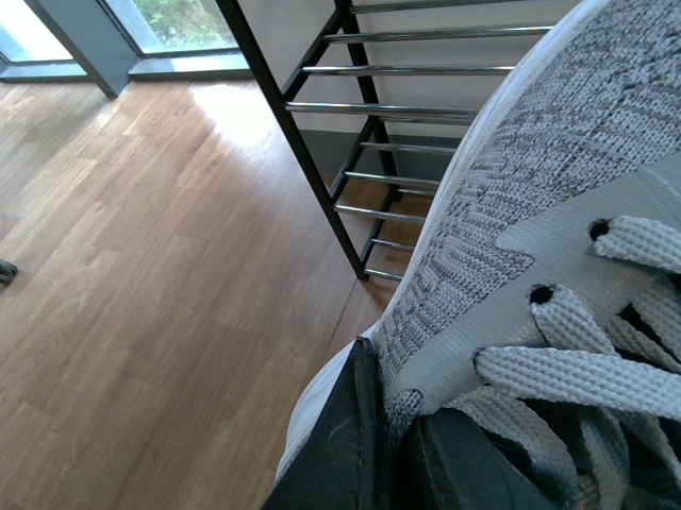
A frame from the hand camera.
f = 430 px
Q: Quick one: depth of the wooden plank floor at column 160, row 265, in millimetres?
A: approx. 956 mm
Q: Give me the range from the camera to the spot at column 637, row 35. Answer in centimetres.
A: approx. 7.8 cm
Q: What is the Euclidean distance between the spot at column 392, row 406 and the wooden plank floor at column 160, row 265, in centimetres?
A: approx. 97.4 cm
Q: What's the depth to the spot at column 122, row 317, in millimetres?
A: approx. 897 mm
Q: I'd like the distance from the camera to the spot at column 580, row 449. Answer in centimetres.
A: approx. 7.8 cm
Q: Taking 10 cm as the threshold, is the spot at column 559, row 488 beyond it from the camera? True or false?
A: false
